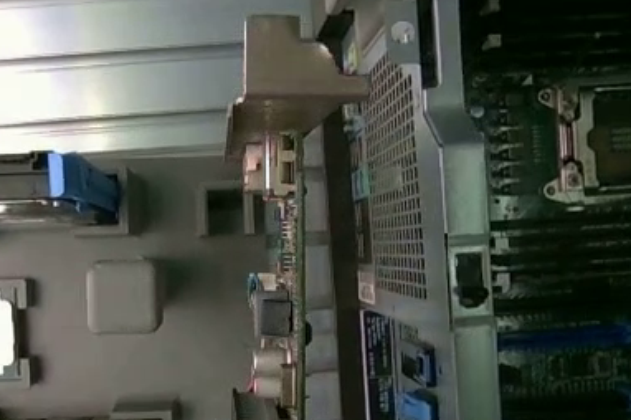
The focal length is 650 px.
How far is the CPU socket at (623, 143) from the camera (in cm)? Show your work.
Real span: about 7.4 cm
Opposite edges: (619, 76), (627, 199)
Apparent span = sqrt((627 - 619)^2 + (199 - 76)^2) = 123 px
Distance = focal length * real span / apparent span = 650 * 7.4 / 123 = 39.1 cm
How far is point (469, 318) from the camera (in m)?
0.24
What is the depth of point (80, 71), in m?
0.40
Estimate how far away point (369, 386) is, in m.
0.39
